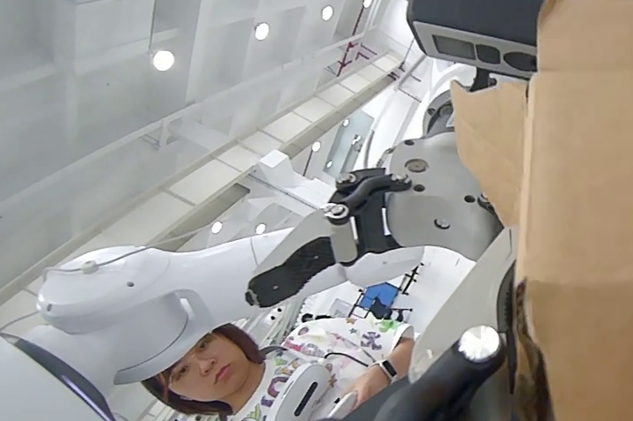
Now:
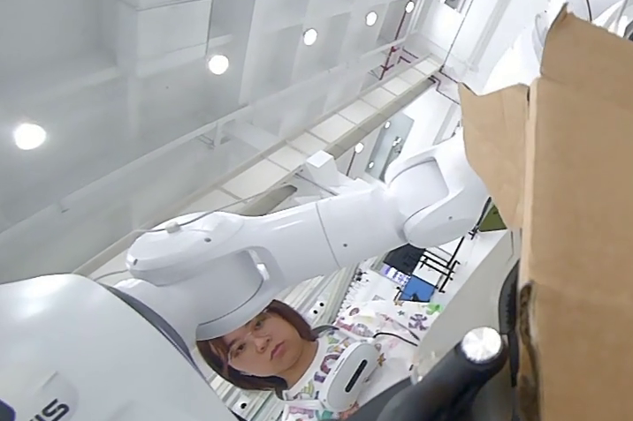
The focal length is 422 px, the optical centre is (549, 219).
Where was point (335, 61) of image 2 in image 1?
[289, 56]
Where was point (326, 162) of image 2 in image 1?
[281, 162]
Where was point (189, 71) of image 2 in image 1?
[132, 67]
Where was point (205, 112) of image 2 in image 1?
[149, 111]
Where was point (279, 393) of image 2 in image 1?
[224, 418]
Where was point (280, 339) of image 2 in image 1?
[226, 361]
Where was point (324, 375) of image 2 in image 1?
[271, 399]
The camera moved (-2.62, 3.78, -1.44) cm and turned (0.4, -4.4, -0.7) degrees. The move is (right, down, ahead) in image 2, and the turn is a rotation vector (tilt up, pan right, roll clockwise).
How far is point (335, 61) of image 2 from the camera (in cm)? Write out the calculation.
Match in image 1: (289, 56)
Lens distortion: too large to triangulate
Depth by eye ~ 576.5 cm
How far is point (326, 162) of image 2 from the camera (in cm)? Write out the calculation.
Match in image 1: (281, 162)
Lens distortion: small
Corrected for the turn = (281, 162) rotated by (-0.4, 4.4, 0.7) degrees = (325, 164)
Parallax in y = 164 - 162 = 2 px, too small to triangulate
Depth by eye ~ 512.4 cm
